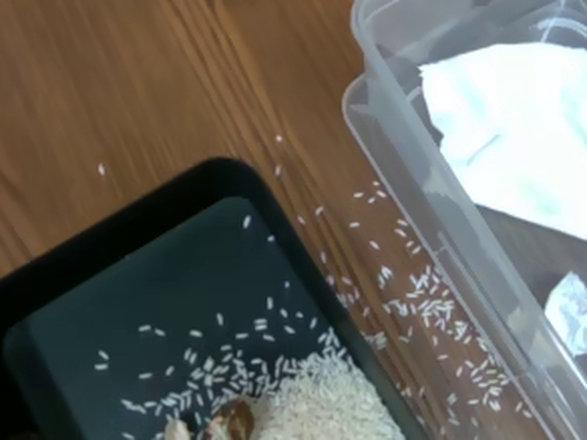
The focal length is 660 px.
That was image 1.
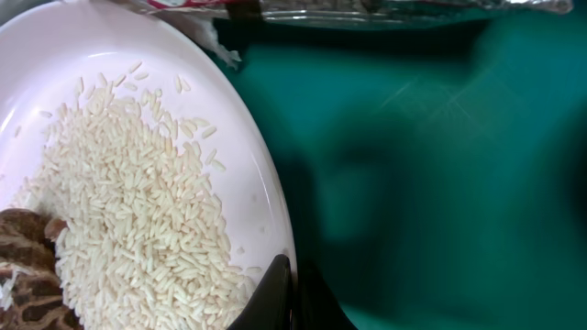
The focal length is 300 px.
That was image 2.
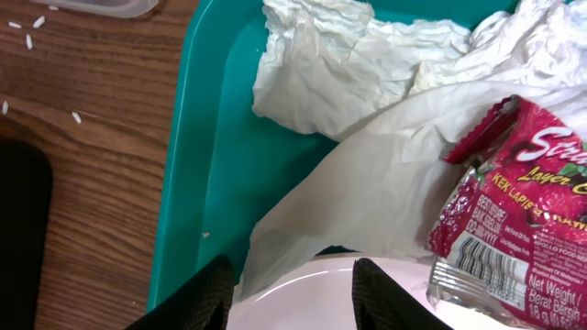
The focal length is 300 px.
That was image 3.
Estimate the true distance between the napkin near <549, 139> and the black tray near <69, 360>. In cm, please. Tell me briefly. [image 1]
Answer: Roughly 30.8 centimetres.
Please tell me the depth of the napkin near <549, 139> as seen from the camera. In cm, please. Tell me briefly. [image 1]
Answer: Roughly 37.7 centimetres from the viewpoint.
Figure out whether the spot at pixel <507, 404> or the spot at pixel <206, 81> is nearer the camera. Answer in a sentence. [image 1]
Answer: The spot at pixel <507, 404> is nearer.
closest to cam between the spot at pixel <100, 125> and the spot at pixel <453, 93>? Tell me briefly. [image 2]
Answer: Closer: the spot at pixel <453, 93>
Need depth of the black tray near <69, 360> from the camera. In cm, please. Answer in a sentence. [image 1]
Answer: I'd say 38.6 centimetres.
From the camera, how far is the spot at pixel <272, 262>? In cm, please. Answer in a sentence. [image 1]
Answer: Its depth is about 39.1 centimetres.
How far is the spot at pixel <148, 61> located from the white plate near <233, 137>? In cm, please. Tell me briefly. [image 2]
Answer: ~5.0 centimetres
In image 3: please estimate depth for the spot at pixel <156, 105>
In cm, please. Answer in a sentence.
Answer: Its depth is about 14.2 centimetres.
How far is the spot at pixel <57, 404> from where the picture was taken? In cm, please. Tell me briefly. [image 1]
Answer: Around 37.9 centimetres.
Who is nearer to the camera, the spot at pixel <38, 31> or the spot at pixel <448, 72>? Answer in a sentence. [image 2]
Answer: The spot at pixel <448, 72> is nearer the lens.
